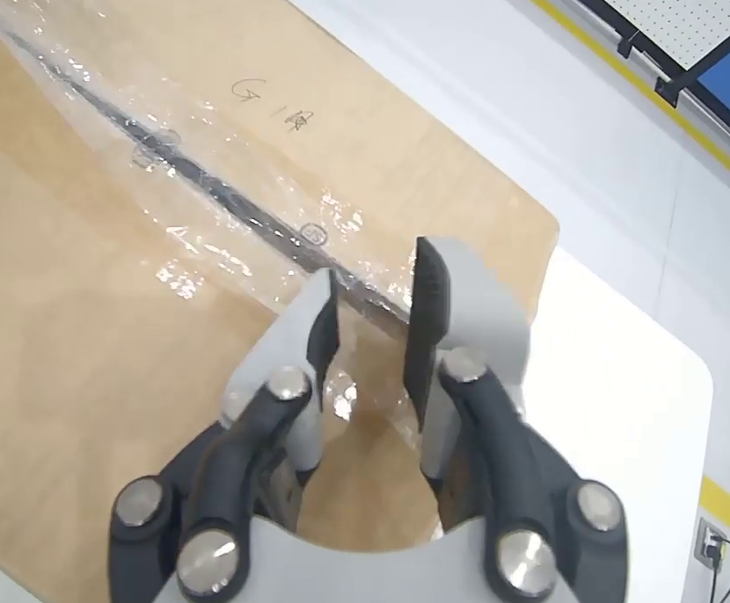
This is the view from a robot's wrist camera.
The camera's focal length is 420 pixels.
the surface at [596, 283] behind the surface at [383, 187] (depth) ... 24.4 centimetres
the surface at [369, 213] vs the surface at [476, 87] nearer camera ... The surface at [369, 213]
the surface at [383, 187] / the surface at [158, 81] distance ... 10.0 centimetres
